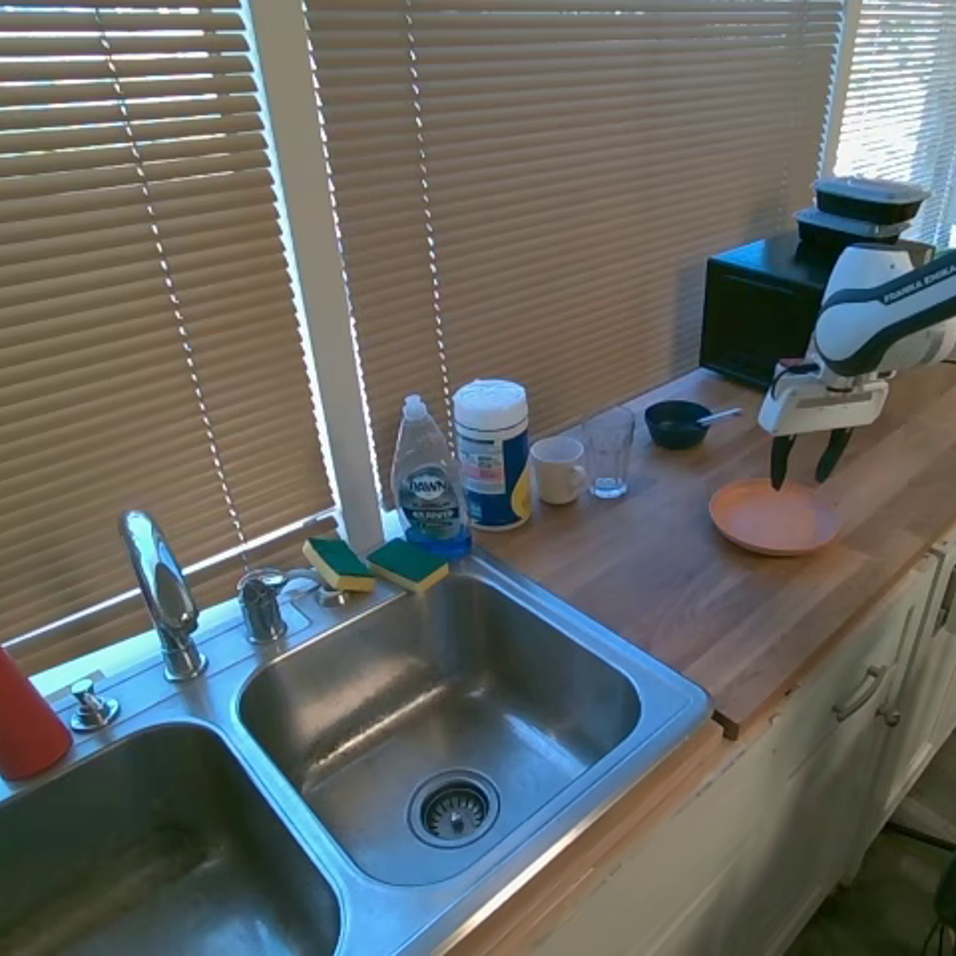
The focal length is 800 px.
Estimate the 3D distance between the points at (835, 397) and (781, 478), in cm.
13.5
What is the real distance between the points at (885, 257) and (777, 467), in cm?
31.3
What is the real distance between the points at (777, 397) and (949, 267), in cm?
29.1
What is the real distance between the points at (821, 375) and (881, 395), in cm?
12.6
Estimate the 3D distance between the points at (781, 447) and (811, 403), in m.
0.075
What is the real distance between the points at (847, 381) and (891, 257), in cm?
16.2
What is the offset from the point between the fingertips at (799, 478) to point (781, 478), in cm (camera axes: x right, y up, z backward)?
-3.6, 0.0, 3.5
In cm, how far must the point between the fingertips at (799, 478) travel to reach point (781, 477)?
5.3
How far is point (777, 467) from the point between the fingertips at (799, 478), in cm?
6.0
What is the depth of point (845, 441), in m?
1.154
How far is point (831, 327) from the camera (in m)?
0.911
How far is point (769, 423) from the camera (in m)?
1.067
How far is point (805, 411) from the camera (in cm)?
107.5
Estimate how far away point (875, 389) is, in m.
1.111
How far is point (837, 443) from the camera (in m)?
1.151
